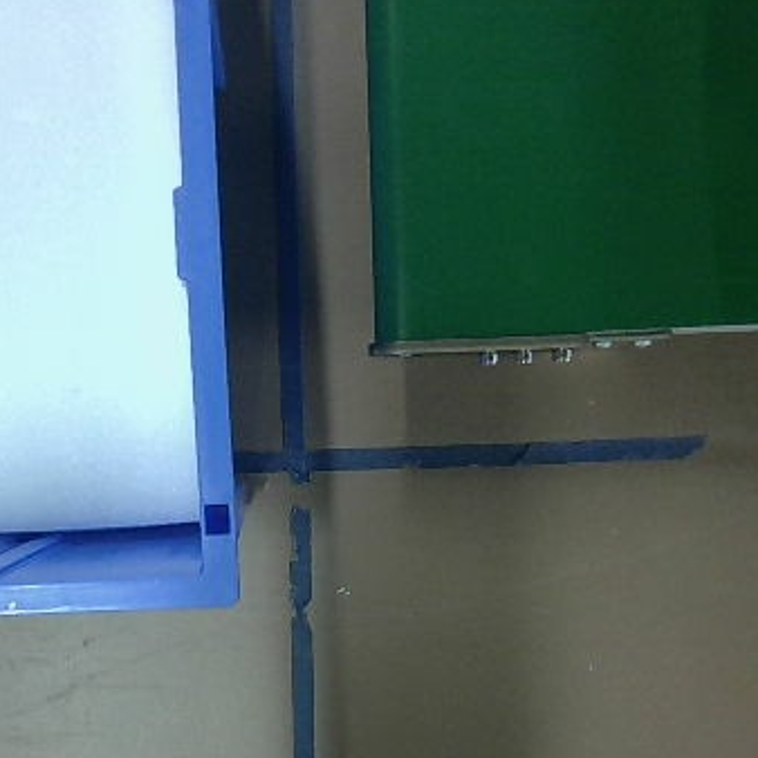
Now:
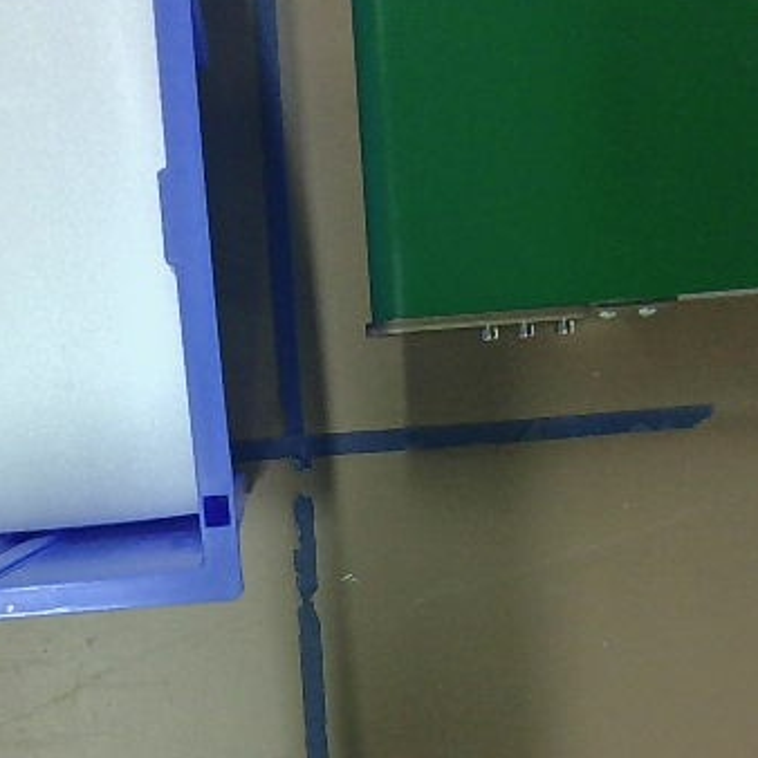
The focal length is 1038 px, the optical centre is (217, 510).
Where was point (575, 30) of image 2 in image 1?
[582, 69]
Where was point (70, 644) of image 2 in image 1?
[66, 645]
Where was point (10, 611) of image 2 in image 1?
[11, 608]
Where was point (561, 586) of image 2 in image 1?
[549, 608]
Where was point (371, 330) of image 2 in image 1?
[374, 350]
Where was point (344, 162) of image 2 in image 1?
[354, 186]
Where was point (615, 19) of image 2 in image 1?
[621, 60]
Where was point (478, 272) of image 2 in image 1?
[479, 299]
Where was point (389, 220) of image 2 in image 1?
[394, 245]
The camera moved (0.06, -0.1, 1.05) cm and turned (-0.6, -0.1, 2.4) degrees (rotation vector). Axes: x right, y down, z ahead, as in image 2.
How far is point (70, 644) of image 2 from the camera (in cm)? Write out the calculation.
Match in image 1: (66, 645)
Lens distortion: small
With the camera's turn undone = (66, 645) rotated by (0.6, 0.1, -2.4) degrees = (74, 640)
Shift in x = 74 - 70 = 4 px, too small to triangulate
Depth by eye ≈ 48.5 cm
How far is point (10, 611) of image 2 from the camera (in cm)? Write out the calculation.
Match in image 1: (11, 608)
Lens distortion: small
With the camera's turn undone = (11, 608) rotated by (0.6, 0.1, -2.4) degrees = (17, 606)
Shift in x = 17 - 10 = 7 px, too small to triangulate
Depth by eye ≈ 34.4 cm
